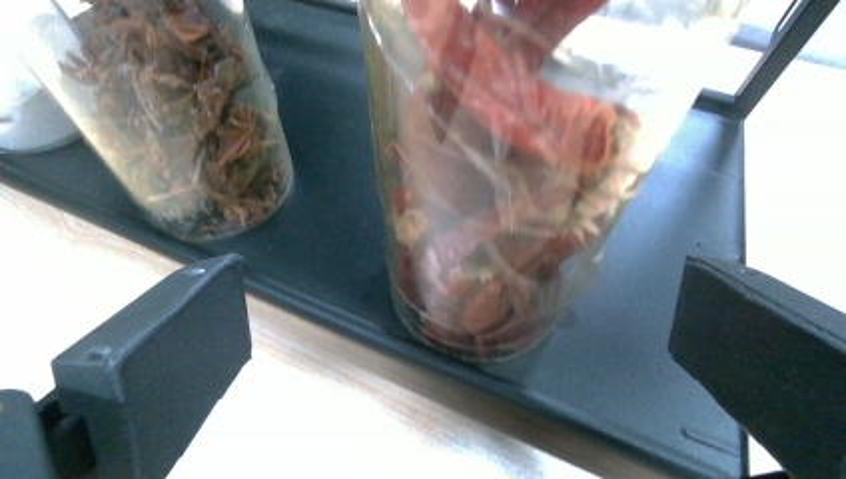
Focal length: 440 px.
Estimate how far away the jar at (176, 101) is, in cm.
14.0
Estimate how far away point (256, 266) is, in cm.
16.9
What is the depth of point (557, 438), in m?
0.143
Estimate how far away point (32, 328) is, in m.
0.162
